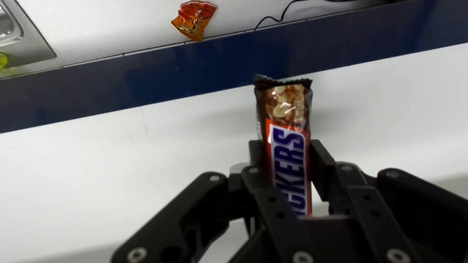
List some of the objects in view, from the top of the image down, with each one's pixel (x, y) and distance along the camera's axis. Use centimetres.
1. orange candy wrapper: [193, 16], 78.0 cm
2. metal sink: [22, 44], 79.3 cm
3. yellow object: [3, 58], 80.6 cm

